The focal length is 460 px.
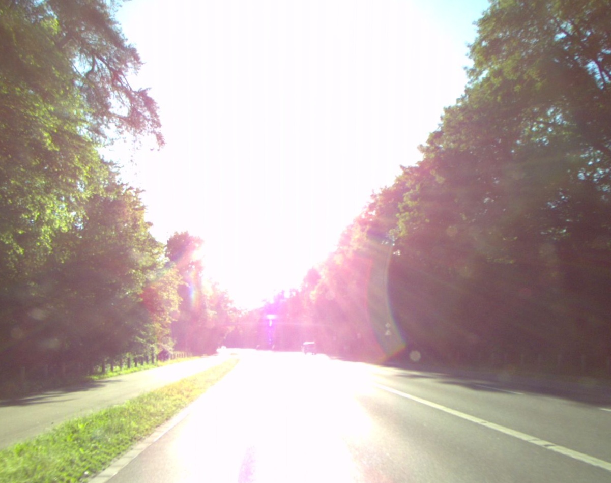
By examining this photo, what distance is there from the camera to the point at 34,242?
13308 mm

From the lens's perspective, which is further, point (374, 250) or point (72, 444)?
point (374, 250)

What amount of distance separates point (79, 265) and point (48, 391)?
614cm

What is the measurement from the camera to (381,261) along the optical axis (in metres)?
43.5

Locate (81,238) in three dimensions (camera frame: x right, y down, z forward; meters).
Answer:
(-11.27, -0.10, 22.92)

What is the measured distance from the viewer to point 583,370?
21.1 metres

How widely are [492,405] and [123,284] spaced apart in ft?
59.4

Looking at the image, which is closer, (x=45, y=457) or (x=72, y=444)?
(x=45, y=457)

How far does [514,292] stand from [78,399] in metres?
25.4

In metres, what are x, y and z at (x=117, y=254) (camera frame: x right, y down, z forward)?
(-9.63, 0.68, 23.32)

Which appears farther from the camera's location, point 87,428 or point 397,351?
point 397,351

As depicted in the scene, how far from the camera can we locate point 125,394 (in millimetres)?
14839

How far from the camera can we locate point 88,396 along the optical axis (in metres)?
14.4

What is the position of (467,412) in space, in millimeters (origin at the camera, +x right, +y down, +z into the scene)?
(3796, 4013, 10608)

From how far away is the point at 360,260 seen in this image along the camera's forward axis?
46.0m

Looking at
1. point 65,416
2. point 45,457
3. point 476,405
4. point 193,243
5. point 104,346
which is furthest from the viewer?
point 193,243

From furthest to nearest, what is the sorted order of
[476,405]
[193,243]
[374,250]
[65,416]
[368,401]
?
[193,243] > [374,250] > [368,401] > [476,405] > [65,416]

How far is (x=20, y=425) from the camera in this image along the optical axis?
885cm

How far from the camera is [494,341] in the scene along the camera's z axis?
31.5m

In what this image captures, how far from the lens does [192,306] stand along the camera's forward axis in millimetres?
74529

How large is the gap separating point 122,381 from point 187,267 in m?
55.7

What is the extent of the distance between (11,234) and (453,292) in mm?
40491

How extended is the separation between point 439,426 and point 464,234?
20164mm
